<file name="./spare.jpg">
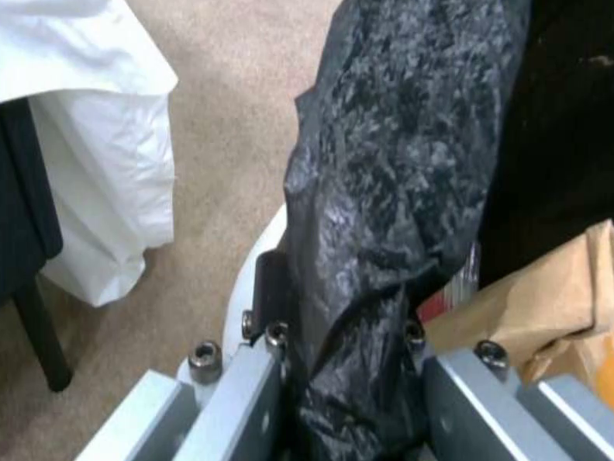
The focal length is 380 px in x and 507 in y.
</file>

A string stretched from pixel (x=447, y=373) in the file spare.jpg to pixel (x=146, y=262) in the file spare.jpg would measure 0.539 metres.
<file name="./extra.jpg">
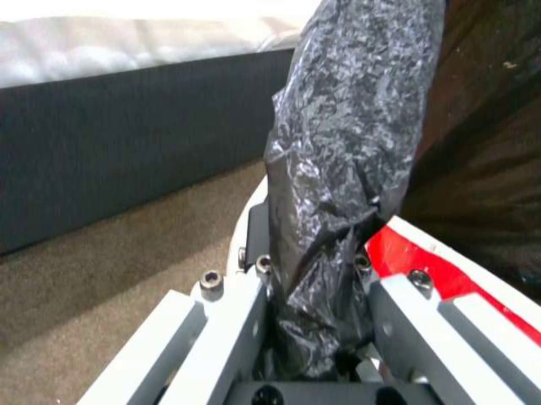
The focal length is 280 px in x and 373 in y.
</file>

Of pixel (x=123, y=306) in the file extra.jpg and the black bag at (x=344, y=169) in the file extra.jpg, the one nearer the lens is the black bag at (x=344, y=169) in the file extra.jpg.
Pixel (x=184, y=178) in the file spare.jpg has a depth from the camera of 0.658 metres.
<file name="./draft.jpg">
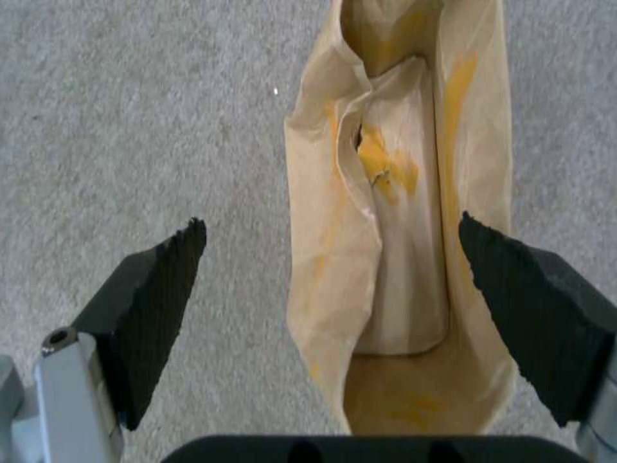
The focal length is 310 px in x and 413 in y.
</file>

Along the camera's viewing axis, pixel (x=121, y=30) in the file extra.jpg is 0.239 metres out.
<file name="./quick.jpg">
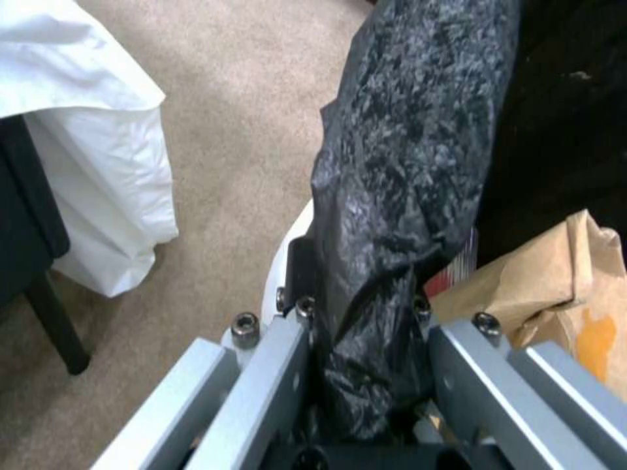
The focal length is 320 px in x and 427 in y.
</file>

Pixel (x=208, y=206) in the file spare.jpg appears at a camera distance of 0.642 metres.
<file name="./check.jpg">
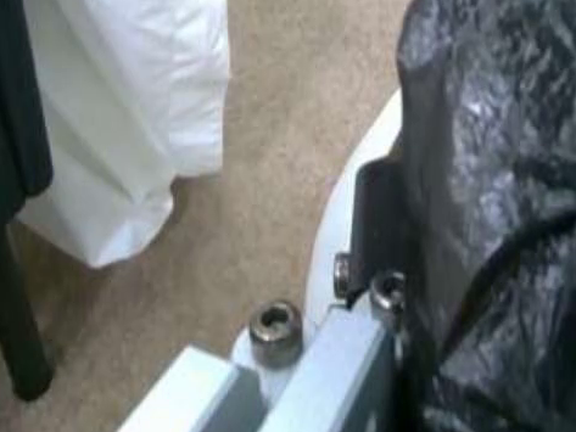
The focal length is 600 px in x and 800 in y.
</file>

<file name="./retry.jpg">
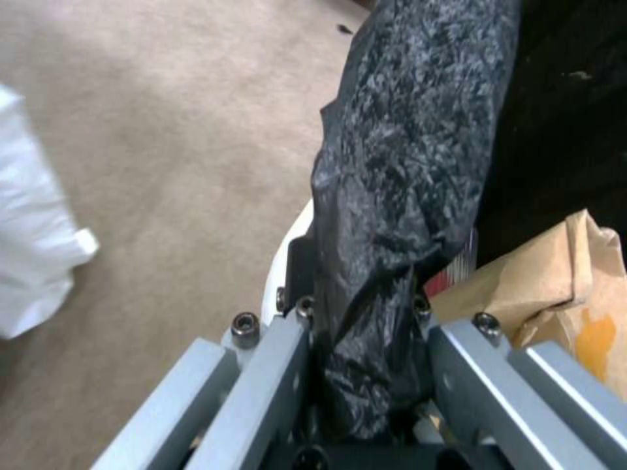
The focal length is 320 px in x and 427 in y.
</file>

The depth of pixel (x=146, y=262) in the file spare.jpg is 0.553 metres.
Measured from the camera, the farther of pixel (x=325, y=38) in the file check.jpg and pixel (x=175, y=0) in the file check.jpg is pixel (x=325, y=38) in the file check.jpg.
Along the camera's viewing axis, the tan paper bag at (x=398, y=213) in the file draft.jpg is 0.179 metres out.
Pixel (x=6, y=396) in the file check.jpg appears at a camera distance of 0.504 metres.
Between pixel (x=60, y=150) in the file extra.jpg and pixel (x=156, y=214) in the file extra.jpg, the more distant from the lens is pixel (x=156, y=214) in the file extra.jpg.
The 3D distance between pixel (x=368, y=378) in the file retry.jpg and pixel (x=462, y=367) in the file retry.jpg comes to 0.026 metres.
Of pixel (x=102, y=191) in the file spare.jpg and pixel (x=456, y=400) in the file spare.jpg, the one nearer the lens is pixel (x=456, y=400) in the file spare.jpg.
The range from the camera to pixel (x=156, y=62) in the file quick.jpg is 0.830 metres.
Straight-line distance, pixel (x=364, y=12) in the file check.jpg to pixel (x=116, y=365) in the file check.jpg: 0.439 metres.
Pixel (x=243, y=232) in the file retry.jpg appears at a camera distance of 0.611 metres.
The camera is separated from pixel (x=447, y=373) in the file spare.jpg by 0.087 metres.
